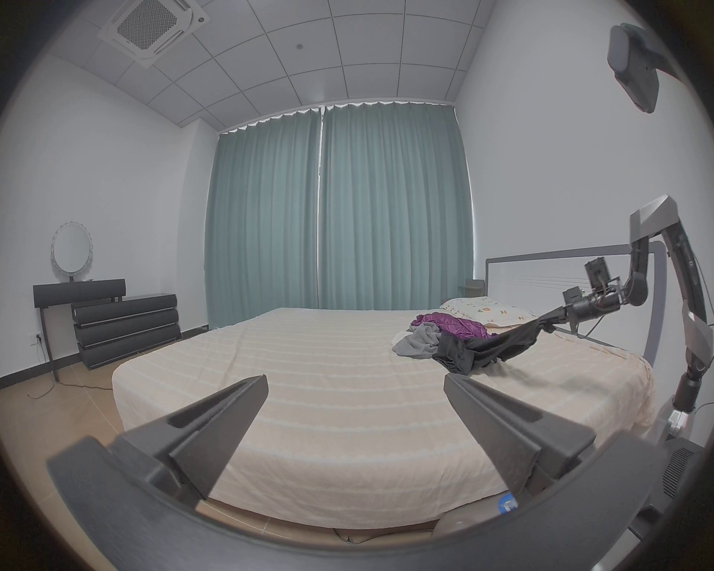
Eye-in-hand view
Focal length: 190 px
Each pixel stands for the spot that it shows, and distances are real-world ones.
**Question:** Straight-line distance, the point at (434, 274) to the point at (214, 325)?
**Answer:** about 9.3 feet

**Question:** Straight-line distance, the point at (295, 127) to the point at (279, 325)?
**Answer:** about 7.9 feet

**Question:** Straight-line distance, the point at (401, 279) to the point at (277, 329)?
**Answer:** about 4.4 feet

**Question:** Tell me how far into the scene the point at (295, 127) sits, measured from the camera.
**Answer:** about 6.4 feet

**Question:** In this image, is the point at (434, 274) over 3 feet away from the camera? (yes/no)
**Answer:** yes

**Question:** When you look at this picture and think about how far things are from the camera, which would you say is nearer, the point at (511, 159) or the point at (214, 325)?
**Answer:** the point at (511, 159)

